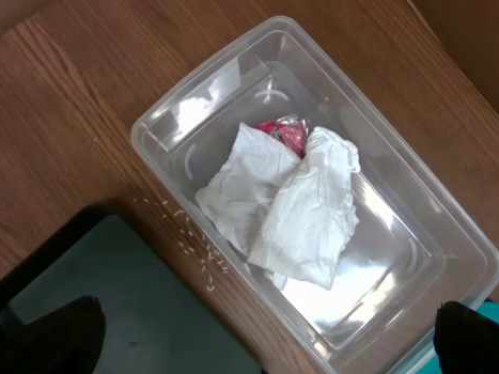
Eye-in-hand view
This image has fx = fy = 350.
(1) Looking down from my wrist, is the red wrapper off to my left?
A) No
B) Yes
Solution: A
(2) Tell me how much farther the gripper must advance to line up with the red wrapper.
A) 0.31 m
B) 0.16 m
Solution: A
